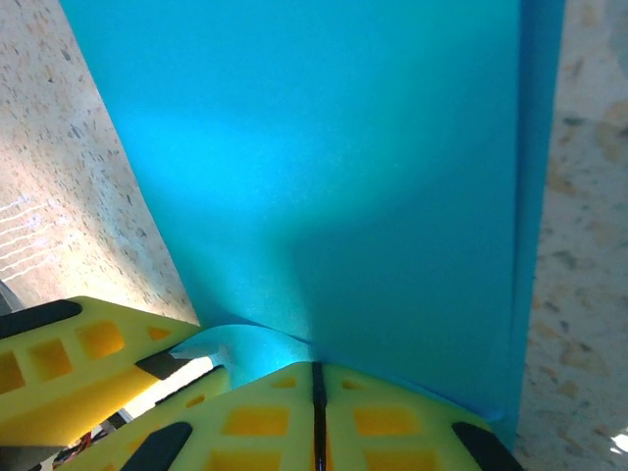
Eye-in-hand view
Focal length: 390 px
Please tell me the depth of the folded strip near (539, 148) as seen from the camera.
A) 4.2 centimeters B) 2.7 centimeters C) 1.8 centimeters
A) 4.2 centimeters
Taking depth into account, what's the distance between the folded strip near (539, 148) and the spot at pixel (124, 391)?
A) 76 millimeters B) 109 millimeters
B) 109 millimeters
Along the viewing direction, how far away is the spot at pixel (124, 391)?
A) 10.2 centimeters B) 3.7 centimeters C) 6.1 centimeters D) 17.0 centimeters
A) 10.2 centimeters
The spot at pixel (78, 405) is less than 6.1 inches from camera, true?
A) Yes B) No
A) Yes
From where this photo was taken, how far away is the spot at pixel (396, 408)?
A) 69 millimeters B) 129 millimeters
A) 69 millimeters
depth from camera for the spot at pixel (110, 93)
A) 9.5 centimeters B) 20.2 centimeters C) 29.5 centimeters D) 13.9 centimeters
A) 9.5 centimeters
